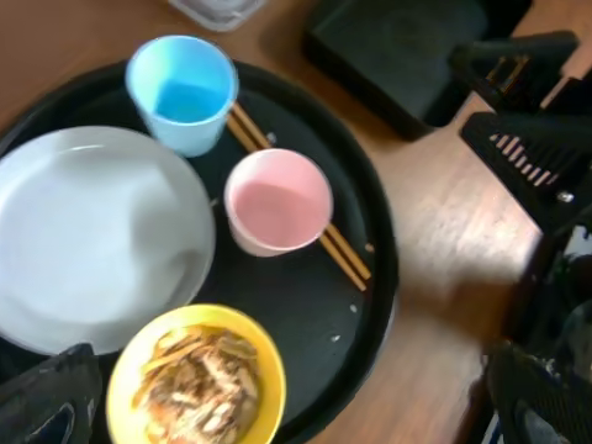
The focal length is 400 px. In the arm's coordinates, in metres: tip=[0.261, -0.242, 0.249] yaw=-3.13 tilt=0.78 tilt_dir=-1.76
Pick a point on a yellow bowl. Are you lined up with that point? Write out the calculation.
Yellow bowl: pixel (206, 315)
Going straight down, the gripper lands at: (235, 354)
Gap right in the image ≈ -0.026 m
Gap up in the image ≈ 0.029 m
Image right, in the arm's axes = (cos(yaw), sin(yaw)) = (cos(-3.13), sin(-3.13)) = (-1.000, -0.012)
Image up, in the arm's axes = (-sin(yaw), cos(yaw)) = (0.012, -1.000)
Move = gap right × image right + gap up × image up = -0.026 × (-1.000, -0.012) + 0.029 × (0.012, -1.000) = (0.026, -0.029) m
Goal = tip + move = (0.261, -0.242) + (0.026, -0.029) = (0.287, -0.271) m
Length of the move = √(0.026² + (-0.029)²) = 0.039 m
Lined up (within 0.02 m)? 0.039 ≥ 0.02, so no
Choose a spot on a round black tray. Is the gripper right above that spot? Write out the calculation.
Round black tray: pixel (324, 321)
Going straight down, the gripper lands at: (235, 354)
Gap right in the image ≈ 0.077 m
Gap up in the image ≈ 0.029 m
Image right, in the arm's axes = (cos(yaw), sin(yaw)) = (cos(-3.13), sin(-3.13)) = (-1.000, -0.012)
Image up, in the arm's axes = (-sin(yaw), cos(yaw)) = (0.012, -1.000)
Move = gap right × image right + gap up × image up = 0.077 × (-1.000, -0.012) + 0.029 × (0.012, -1.000) = (-0.077, -0.030) m
Goal = tip + move = (0.261, -0.242) + (-0.077, -0.030) = (0.184, -0.272) m
Length of the move = √((-0.077)² + (-0.030)²) = 0.083 m
Lined up (within 0.02 m)? 0.083 ≥ 0.02, so no
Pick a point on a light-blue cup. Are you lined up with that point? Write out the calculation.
Light-blue cup: pixel (181, 79)
Going straight down, the gripper lands at: (235, 354)
Gap right in the image ≈ -0.060 m
Gap up in the image ≈ 0.218 m
Image right, in the arm's axes = (cos(yaw), sin(yaw)) = (cos(-3.13), sin(-3.13)) = (-1.000, -0.012)
Image up, in the arm's axes = (-sin(yaw), cos(yaw)) = (0.012, -1.000)
Move = gap right × image right + gap up × image up = -0.060 × (-1.000, -0.012) + 0.218 × (0.012, -1.000) = (0.063, -0.217) m
Goal = tip + move = (0.261, -0.242) + (0.063, -0.217) = (0.324, -0.459) m
Length of the move = √(0.063² + (-0.217)²) = 0.226 m
Lined up (within 0.02 m)? 0.226 ≥ 0.02, so no
